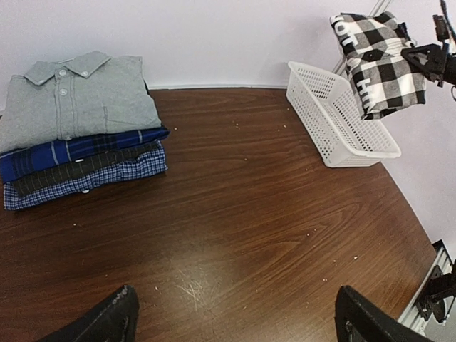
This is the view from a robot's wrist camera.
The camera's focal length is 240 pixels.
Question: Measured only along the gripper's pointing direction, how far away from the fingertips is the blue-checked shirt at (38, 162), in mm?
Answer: 170 millimeters.

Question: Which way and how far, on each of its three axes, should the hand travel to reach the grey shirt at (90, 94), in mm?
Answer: Left by 211 millimeters, up by 77 millimeters and forward by 249 millimeters.

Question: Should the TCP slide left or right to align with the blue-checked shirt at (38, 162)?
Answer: Left.

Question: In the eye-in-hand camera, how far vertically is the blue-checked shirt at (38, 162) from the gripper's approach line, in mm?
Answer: Up by 4 millimeters.

